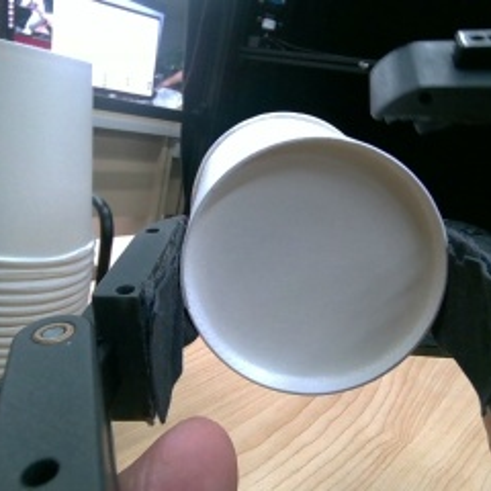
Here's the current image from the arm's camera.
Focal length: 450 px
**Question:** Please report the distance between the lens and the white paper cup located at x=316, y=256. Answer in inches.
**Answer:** 3.8

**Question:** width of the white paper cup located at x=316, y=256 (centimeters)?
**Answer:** 5.6

